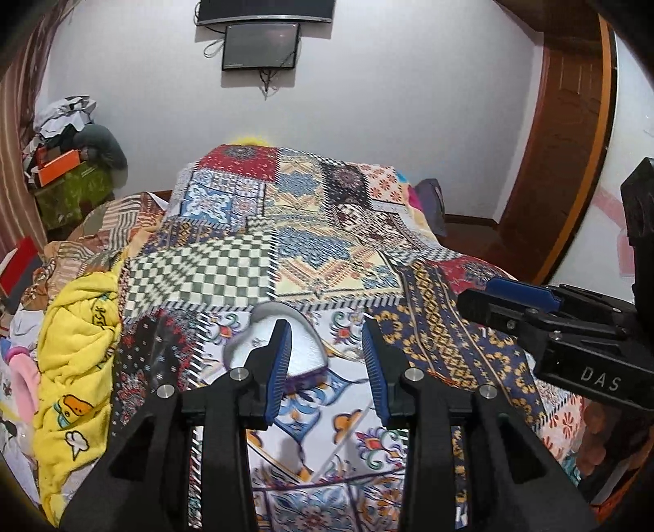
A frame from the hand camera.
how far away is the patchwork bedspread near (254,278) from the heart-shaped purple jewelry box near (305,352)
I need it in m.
Somewhere around 0.133 m.

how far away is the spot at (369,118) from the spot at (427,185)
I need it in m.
Somewhere around 0.589 m.

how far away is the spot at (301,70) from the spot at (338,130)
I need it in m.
Somewhere around 0.437 m.

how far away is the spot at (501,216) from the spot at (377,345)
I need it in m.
Somewhere around 2.396 m.

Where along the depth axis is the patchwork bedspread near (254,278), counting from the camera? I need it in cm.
31.9 cm or so.

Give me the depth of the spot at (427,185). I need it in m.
Estimated at 1.542 m.

